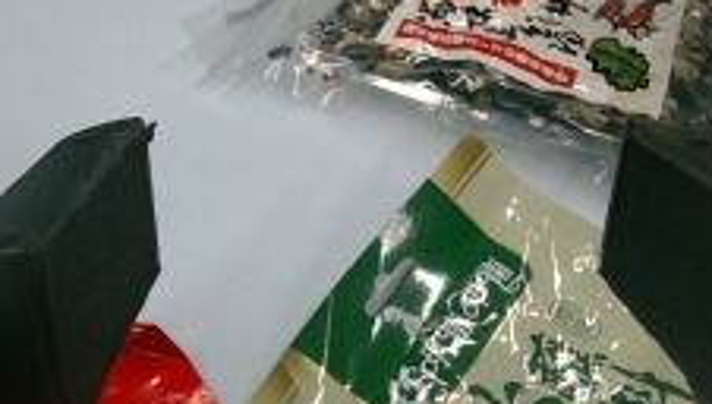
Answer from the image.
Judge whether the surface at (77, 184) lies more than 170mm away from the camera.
No.
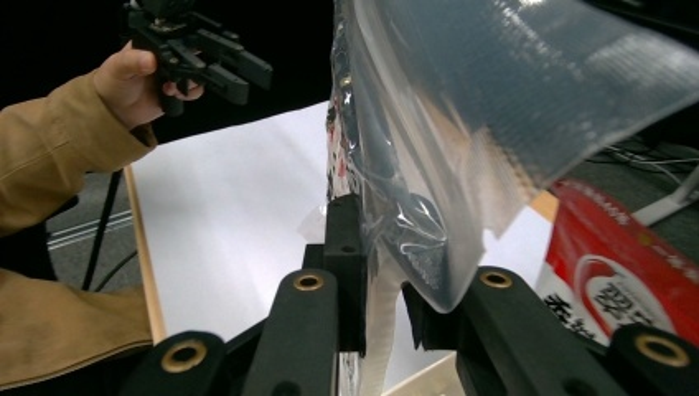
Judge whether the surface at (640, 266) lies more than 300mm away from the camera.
No.
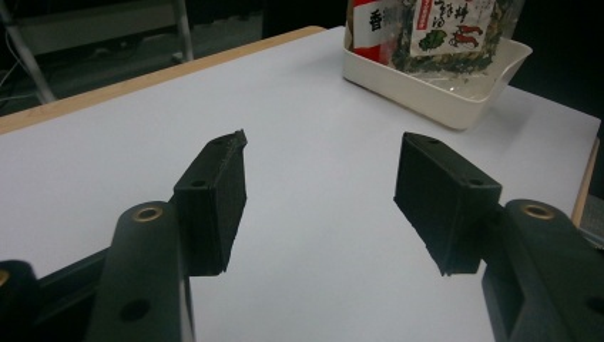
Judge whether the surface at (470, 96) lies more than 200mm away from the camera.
Yes.
